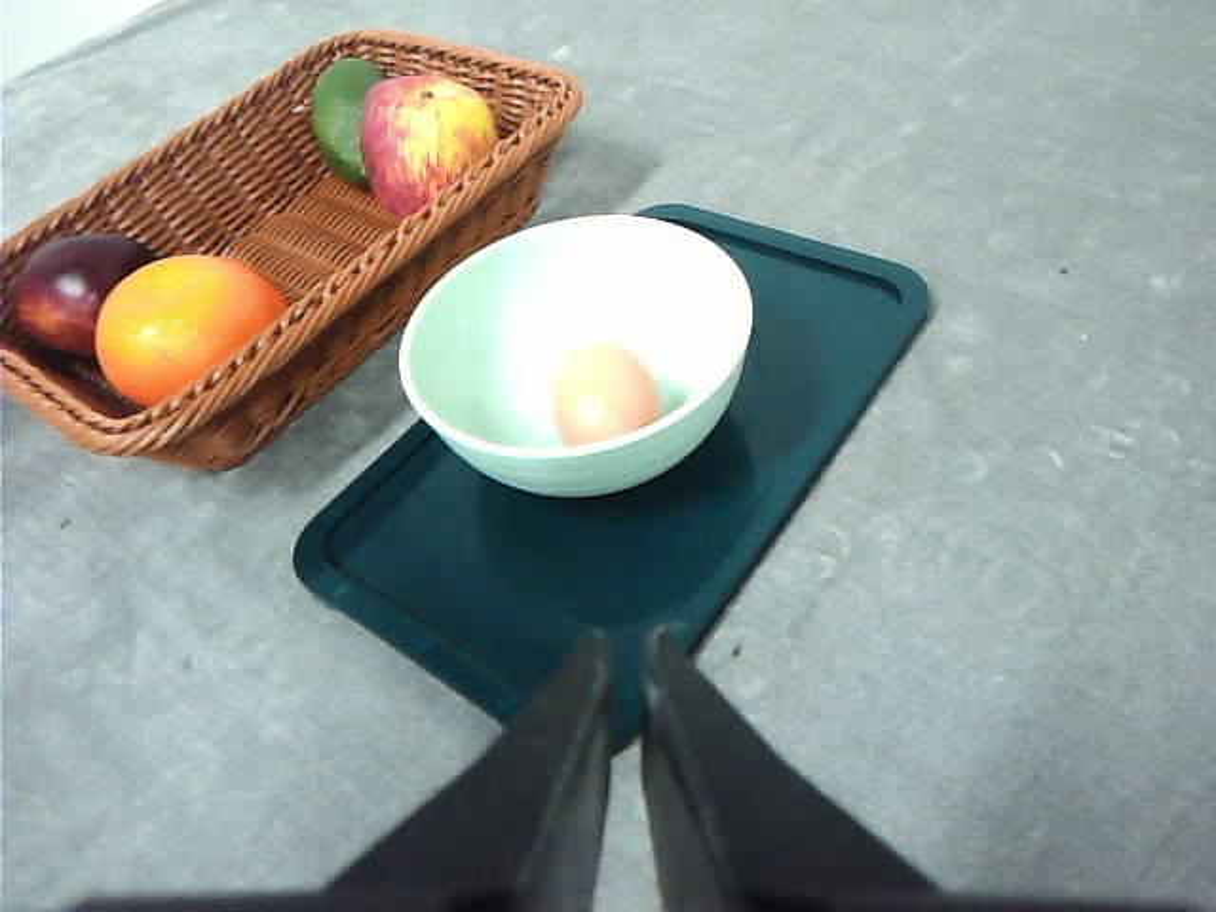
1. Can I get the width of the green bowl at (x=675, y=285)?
12.8 centimetres
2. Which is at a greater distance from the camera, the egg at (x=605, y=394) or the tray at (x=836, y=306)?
The tray
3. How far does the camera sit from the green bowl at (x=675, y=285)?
35.7 centimetres
